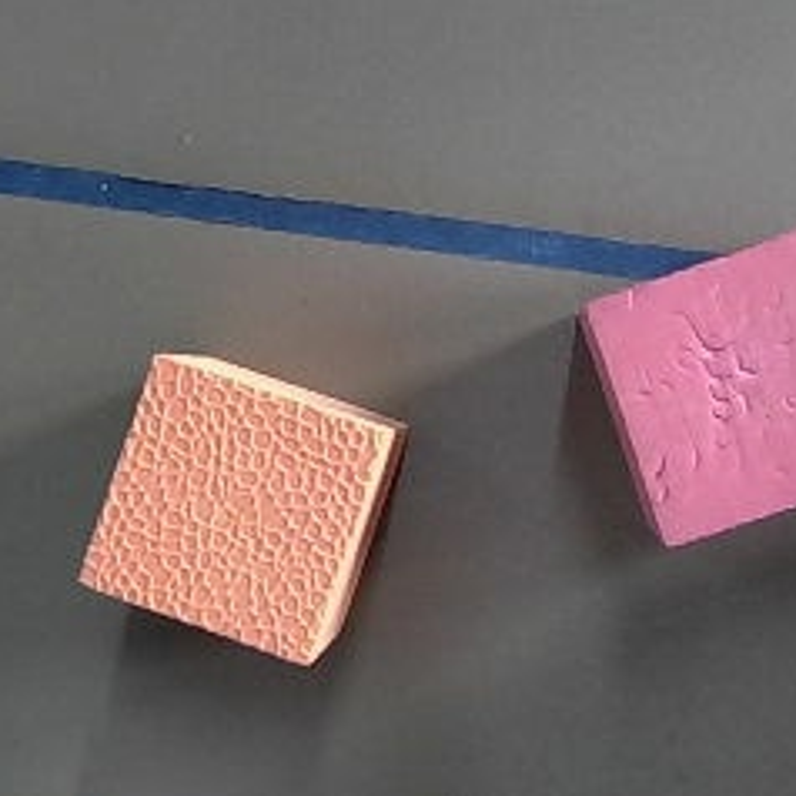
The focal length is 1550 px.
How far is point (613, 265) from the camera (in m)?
0.422
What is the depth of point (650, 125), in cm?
42.2
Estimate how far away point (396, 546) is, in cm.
42.7
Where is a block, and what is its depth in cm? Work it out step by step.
Location: (734, 362)
Edges: (702, 266), (785, 510)
Size in the image = √((785 - 702)² + (510 - 266)²) = 258 px
Actual size ≈ 6.0 cm
Depth = focal length · actual size / size in the image = 1550 · 6.0 / 258 = 36.0 cm
